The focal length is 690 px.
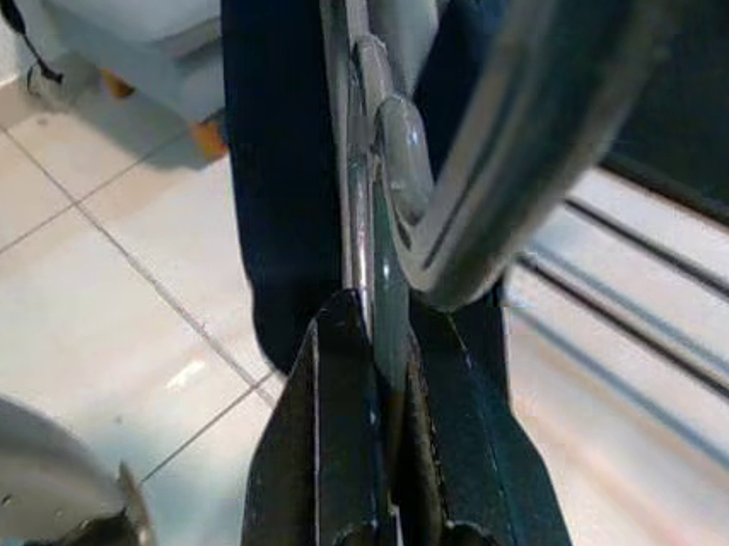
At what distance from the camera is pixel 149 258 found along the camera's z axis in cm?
109.3

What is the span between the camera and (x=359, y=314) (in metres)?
0.087

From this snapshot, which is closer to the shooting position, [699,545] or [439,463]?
[439,463]

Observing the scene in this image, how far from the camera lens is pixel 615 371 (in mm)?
890

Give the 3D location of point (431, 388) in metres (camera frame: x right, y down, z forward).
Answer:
(0.007, 0.012, 0.077)

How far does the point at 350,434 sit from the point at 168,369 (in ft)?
3.094

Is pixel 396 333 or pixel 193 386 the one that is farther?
pixel 193 386

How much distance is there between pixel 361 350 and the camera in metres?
0.080

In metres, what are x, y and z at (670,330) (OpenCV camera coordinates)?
(0.387, 0.071, 0.914)

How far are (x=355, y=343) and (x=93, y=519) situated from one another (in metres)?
0.466

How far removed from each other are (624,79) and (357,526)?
0.152ft

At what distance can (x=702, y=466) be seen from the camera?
2.673 feet

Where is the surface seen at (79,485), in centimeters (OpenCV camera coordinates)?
(-18.6, 13.8, 45.0)

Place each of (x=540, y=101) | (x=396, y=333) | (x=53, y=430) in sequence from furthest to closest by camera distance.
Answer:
(x=53, y=430) → (x=396, y=333) → (x=540, y=101)

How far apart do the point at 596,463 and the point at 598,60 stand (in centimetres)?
84.2

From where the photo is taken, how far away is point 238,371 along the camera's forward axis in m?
0.954

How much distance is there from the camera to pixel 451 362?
8.0cm

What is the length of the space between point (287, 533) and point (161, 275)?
1.051 metres

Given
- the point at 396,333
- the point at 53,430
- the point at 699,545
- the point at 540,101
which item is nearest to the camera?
the point at 540,101

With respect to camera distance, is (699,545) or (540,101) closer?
(540,101)

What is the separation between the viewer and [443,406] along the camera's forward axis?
2.95 inches

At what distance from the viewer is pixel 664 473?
81.6 centimetres

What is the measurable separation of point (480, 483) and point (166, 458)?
2.922ft
